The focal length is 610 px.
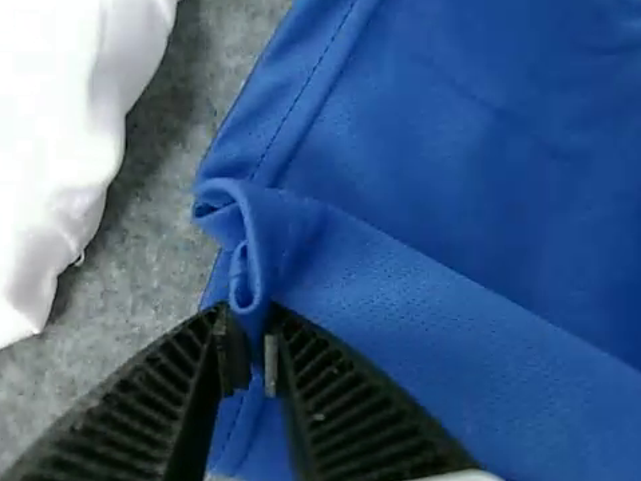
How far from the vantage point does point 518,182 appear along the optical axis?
5.97 inches

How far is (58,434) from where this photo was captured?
0.09m

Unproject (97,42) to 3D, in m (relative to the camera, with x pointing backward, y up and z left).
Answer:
(-0.108, 0.036, 0.041)

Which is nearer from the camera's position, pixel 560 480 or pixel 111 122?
pixel 111 122

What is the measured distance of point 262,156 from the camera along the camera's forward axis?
5.42 inches

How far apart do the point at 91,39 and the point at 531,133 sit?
0.10 meters

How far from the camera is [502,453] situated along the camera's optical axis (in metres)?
0.14

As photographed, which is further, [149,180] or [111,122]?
[149,180]

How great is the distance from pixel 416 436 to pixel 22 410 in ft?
0.37

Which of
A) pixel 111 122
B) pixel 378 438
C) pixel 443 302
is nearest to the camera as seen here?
pixel 378 438

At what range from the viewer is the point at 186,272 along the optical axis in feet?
0.50

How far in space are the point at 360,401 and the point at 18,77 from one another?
86 millimetres

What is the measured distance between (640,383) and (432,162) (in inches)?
2.70

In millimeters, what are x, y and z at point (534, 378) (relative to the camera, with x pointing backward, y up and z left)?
(-144, -31, -48)

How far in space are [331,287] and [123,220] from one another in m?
0.06

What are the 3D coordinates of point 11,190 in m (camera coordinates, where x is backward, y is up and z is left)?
(-0.119, 0.010, 0.062)

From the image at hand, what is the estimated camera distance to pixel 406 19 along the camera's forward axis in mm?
140

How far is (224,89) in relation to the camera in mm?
146

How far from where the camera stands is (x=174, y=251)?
0.498ft

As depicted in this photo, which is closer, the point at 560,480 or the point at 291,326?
the point at 291,326

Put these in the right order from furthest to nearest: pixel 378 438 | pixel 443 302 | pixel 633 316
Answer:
1. pixel 633 316
2. pixel 443 302
3. pixel 378 438

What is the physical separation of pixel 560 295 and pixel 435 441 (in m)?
0.08

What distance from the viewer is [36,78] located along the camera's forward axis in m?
0.11
